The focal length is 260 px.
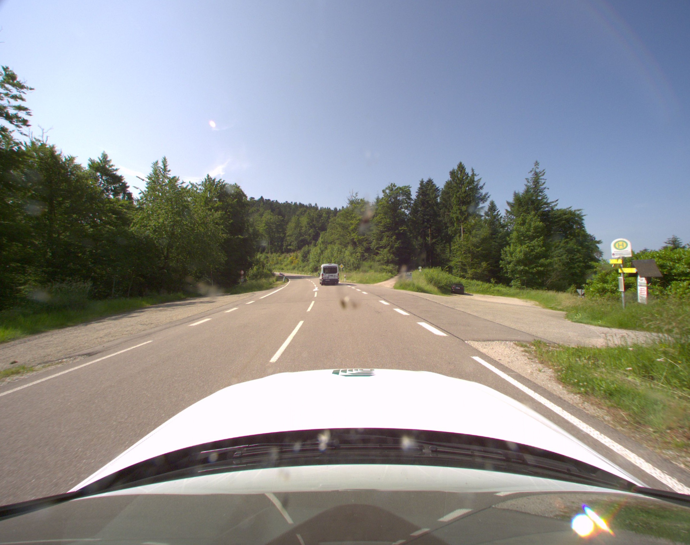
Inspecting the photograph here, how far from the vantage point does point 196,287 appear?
34.9 m

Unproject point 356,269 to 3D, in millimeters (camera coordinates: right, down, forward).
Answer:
(1456, -397, 54538)

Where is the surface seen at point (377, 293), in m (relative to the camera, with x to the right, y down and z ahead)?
(1.90, 1.56, 17.67)

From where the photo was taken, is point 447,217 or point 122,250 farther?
point 447,217

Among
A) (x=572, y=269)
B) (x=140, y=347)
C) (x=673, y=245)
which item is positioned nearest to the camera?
(x=140, y=347)

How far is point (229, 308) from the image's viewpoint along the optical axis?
1253cm

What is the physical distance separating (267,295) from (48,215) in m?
18.6

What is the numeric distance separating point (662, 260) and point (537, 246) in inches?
1402

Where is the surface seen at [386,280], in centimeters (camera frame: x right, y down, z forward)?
(612, 159, 4366)

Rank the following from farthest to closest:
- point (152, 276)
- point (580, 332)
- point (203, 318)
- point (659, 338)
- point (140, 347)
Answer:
point (152, 276) > point (203, 318) > point (580, 332) > point (140, 347) > point (659, 338)

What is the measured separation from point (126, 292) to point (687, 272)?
3935 cm

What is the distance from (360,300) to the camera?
1394cm

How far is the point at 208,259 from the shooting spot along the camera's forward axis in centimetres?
3261

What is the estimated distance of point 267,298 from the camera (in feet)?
54.7

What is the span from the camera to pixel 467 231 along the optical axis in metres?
50.3

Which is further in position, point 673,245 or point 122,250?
point 122,250

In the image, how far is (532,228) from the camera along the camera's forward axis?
139 feet

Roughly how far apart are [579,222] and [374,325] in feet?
226

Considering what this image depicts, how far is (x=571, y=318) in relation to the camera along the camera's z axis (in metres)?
10.4

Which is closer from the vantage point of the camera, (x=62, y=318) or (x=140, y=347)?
(x=140, y=347)

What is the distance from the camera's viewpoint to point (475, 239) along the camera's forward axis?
47990 mm

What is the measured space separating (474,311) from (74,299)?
815 inches

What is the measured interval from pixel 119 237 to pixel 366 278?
30.6 metres
